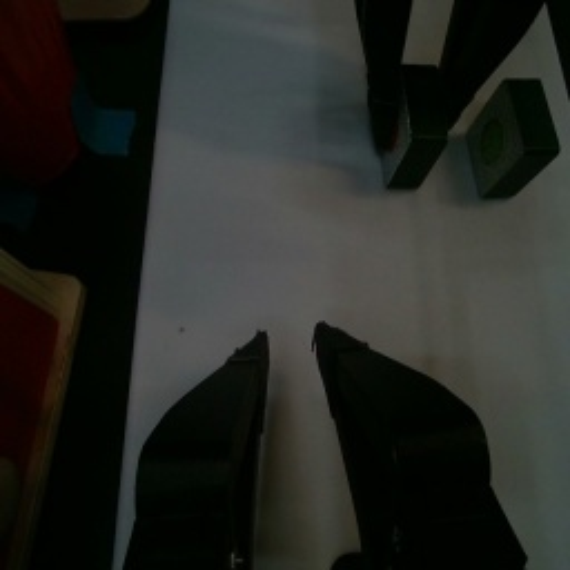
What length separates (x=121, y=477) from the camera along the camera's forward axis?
151 mm

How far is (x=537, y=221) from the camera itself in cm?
19.5

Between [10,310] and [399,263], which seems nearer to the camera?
[10,310]

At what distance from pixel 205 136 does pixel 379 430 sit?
159mm

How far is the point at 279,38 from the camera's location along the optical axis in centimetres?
21.3

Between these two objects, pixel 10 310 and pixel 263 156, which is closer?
pixel 10 310

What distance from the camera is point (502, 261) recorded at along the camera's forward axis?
0.615ft

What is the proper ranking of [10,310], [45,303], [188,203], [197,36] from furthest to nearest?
[197,36] → [188,203] → [45,303] → [10,310]

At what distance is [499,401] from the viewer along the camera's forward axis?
0.556 ft

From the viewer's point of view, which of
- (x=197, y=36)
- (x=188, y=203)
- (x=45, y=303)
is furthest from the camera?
(x=197, y=36)

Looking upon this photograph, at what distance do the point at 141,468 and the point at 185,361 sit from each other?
96 millimetres

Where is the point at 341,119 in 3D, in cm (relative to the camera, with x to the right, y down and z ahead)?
(3.3, -7.6, 20.2)

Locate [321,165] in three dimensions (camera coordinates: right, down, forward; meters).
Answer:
(0.020, -0.053, 0.194)

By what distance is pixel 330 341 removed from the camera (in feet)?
0.41

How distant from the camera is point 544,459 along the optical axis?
164mm

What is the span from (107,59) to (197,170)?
81 millimetres

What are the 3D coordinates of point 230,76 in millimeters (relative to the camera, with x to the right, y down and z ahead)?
(-33, -96, 204)

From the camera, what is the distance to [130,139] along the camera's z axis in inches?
7.55

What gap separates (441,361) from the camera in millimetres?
172

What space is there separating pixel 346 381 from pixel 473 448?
0.04m

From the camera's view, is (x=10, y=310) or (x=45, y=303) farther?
(x=45, y=303)

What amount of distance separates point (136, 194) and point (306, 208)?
0.09m

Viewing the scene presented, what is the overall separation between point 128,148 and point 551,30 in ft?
0.92
